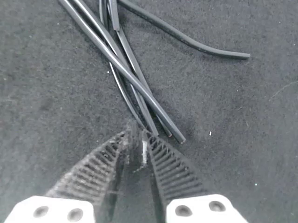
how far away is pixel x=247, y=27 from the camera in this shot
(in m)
0.152
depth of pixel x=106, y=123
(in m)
0.129
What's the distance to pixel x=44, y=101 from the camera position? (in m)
0.122
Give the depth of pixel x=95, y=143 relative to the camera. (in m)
0.127
